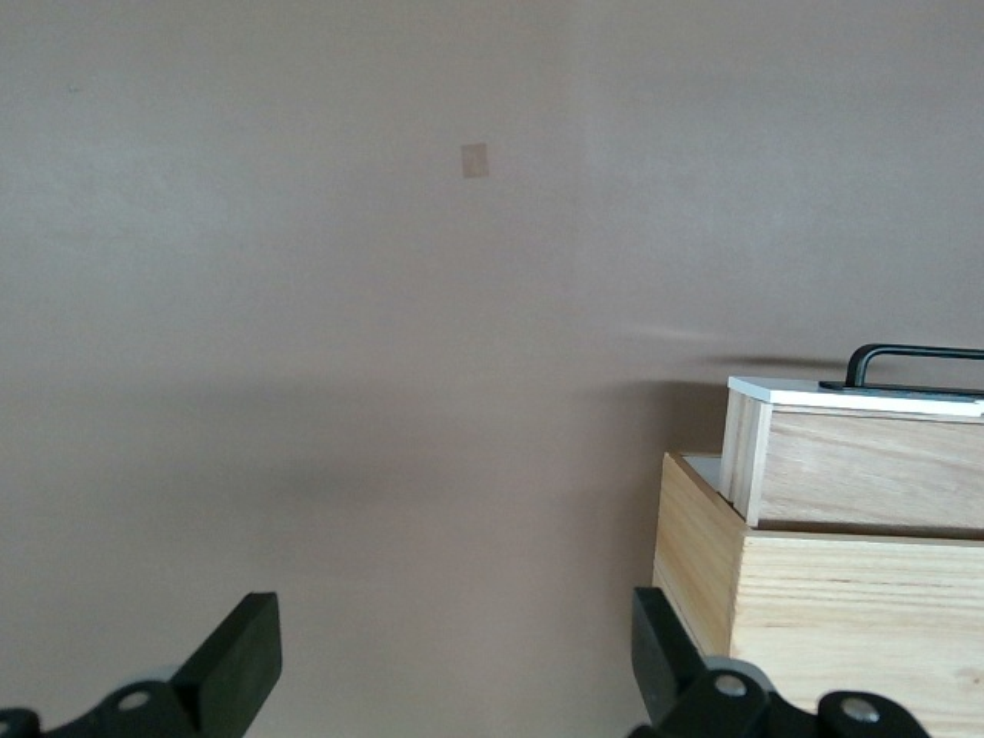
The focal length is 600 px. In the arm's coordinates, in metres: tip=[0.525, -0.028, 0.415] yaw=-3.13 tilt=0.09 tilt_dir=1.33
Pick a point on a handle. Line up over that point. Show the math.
Handle: pixel (863, 357)
Going straight down, the gripper lands at: (495, 365)
Gap right in the picture ≈ 0.268 m
Gap up in the picture ≈ 0.024 m
Picture right, in the arm's axes = (cos(yaw), sin(yaw)) = (cos(-3.13), sin(-3.13)) = (-1.000, -0.012)
Picture up, in the arm's axes = (-sin(yaw), cos(yaw)) = (0.012, -1.000)
Move = gap right · picture right + gap up · picture up = 0.268 · (-1.000, -0.012) + 0.024 · (0.012, -1.000) = (-0.268, -0.027) m
Goal = tip + move = (0.525, -0.028) + (-0.268, -0.027) = (0.257, -0.055) m
Length of the move = √((-0.268)² + (-0.027)²) = 0.269 m
Lined up to begin with (within 0.02 m)? 0.269 ≥ 0.02, so no
